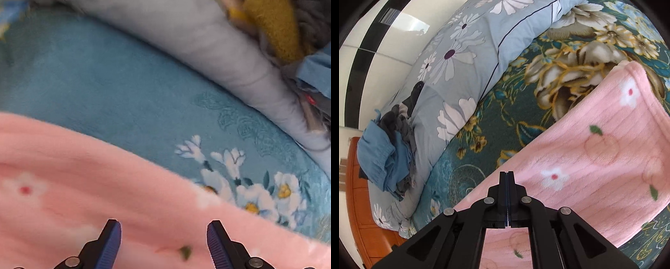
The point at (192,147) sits 20.1 centimetres from the camera.
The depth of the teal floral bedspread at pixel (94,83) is 18.5 centimetres.
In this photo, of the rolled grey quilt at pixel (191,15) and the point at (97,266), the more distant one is the rolled grey quilt at pixel (191,15).
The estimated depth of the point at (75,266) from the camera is 6.1 centimetres.
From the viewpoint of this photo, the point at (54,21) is 19.5 centimetres away.
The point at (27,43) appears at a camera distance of 17.4 centimetres.
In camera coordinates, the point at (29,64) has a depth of 16.8 centimetres.
